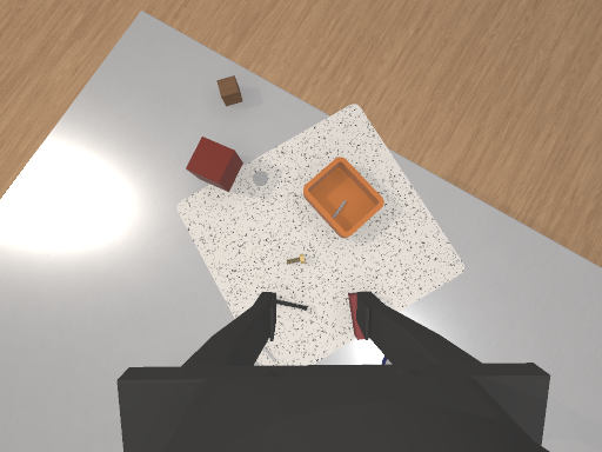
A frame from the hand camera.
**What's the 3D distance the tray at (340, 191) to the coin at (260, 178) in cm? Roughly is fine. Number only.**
12

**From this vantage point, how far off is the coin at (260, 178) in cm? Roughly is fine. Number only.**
42

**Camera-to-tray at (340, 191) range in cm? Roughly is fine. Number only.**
42

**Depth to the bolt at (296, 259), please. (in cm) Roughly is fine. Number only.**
40

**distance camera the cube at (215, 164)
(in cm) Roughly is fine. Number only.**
38

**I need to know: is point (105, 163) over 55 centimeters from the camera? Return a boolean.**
false

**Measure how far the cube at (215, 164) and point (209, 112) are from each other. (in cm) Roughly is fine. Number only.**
12

